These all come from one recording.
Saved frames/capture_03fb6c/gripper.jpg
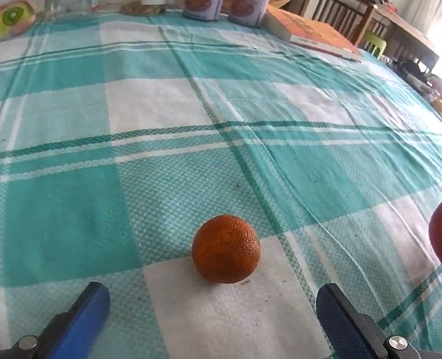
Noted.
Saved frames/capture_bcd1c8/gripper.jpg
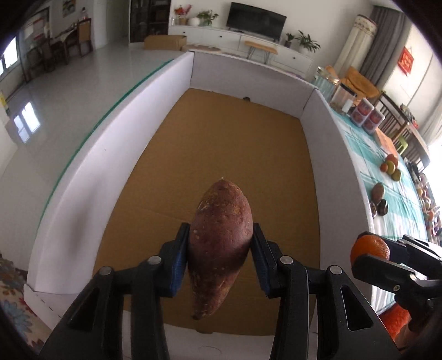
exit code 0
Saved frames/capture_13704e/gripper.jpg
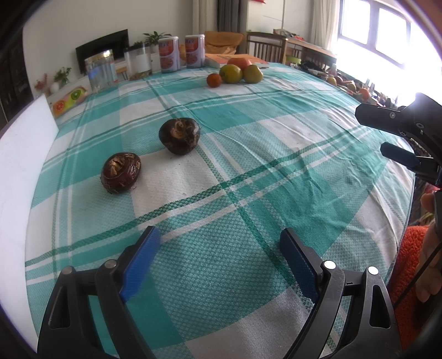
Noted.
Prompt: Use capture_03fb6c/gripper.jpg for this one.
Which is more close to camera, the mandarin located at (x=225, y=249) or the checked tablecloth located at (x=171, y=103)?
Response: the mandarin

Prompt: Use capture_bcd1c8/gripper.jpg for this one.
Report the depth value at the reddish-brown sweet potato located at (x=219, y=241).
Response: 8.8 cm

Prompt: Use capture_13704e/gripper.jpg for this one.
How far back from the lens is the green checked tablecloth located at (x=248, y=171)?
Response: 15.8 cm

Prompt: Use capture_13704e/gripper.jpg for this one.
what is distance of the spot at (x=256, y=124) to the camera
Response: 21.7 cm

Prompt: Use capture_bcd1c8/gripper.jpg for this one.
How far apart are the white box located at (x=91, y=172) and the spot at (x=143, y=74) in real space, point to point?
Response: 195.4 cm

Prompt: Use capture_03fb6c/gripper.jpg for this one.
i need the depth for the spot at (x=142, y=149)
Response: 17.3 cm

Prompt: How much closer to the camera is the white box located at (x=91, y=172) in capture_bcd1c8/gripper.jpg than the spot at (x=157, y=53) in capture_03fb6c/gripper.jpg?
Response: 14.8 cm

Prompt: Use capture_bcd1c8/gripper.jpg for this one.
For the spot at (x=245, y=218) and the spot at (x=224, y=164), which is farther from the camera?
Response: the spot at (x=224, y=164)

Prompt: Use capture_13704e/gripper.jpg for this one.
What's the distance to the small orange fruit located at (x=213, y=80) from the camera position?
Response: 30.4 cm

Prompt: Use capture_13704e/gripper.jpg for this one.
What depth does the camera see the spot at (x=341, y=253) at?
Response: 10.3 cm

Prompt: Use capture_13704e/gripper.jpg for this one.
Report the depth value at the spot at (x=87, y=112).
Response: 27.5 cm

